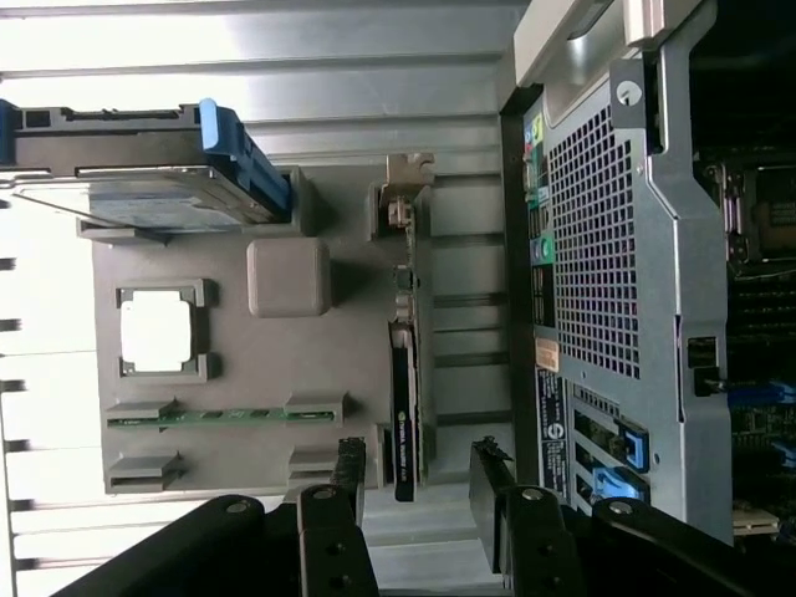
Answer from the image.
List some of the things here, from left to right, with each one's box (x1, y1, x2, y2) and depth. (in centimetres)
hard drive: [0, 100, 292, 234], 16.8 cm
green RAM stick: [108, 409, 335, 428], 30.2 cm

